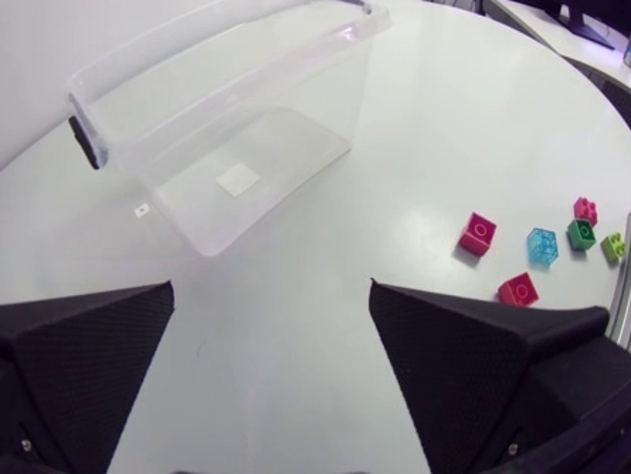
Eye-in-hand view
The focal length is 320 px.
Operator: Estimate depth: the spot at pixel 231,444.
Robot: Roughly 22.0 cm
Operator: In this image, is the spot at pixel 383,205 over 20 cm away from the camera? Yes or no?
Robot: Yes
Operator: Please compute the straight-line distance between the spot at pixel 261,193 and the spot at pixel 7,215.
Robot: Roughly 44.3 cm
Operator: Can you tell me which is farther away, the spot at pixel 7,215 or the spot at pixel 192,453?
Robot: The spot at pixel 7,215
